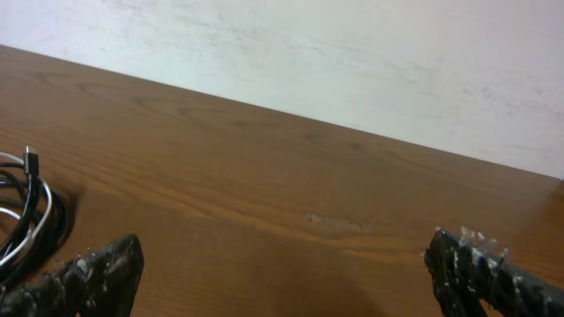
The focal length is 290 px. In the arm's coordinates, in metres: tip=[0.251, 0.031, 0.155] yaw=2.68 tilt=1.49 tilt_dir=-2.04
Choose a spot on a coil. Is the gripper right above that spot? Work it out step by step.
Coil: pixel (26, 211)
Spot straight below the gripper: below the picture
Error right in the picture: about -0.197 m
Error up in the picture: about 0.117 m
Picture right, in the arm's axes = (cos(yaw), sin(yaw)) = (cos(2.68), sin(2.68)) = (-0.895, 0.445)
Picture up, in the arm's axes = (-sin(yaw), cos(yaw)) = (-0.445, -0.895)
Move = error right * picture right + error up * picture up = -0.197 * (-0.895, 0.445) + 0.117 * (-0.445, -0.895) = (0.124, -0.192) m
New position = tip + move = (0.251, 0.031) + (0.124, -0.192) = (0.375, -0.161) m
Length of the move = sqrt(0.124^2 + (-0.192)^2) = 0.229 m
Lined up (within 0.02 m)? 0.229 >= 0.02, so no
